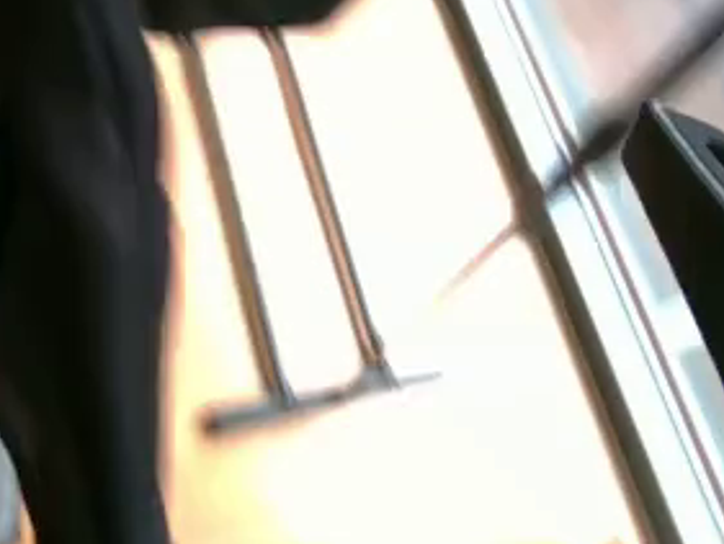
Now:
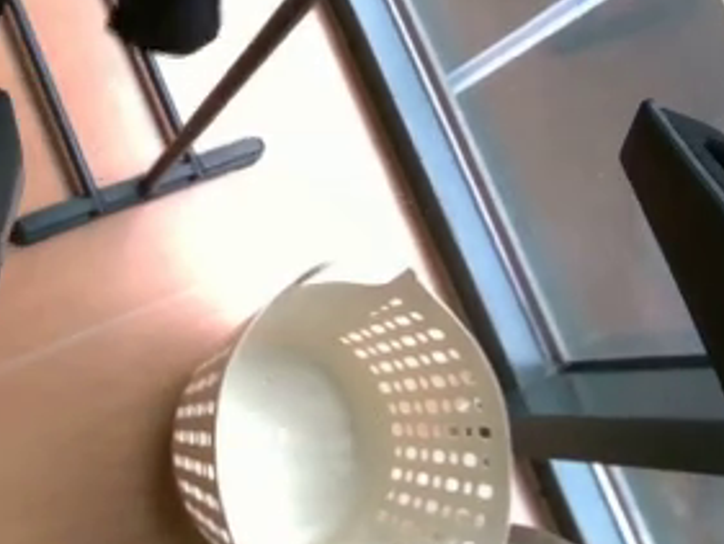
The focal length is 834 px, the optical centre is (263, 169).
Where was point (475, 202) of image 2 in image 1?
[685, 449]
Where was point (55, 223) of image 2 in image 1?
[244, 414]
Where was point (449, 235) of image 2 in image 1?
[657, 494]
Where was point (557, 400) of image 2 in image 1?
out of view
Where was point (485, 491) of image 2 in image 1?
out of view
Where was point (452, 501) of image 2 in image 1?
out of view
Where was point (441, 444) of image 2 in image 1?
out of view
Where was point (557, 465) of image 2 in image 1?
out of view
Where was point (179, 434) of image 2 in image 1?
out of view
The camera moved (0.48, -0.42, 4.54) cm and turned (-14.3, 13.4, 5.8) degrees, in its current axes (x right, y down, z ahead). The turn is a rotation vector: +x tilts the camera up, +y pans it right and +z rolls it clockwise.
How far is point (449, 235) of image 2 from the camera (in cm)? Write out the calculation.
In image 1: (657, 494)
Lens distortion: small
Corrected for the turn = (657, 494) rotated by (14.3, -13.4, -5.8) degrees = (440, 229)
Shift in x = 440 - 449 = -9 px, too small to triangulate
Estimated depth ~ 135.3 cm
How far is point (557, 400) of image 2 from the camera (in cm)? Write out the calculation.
In image 1: out of view, so can't triangulate
Estimated depth ~ 119.3 cm
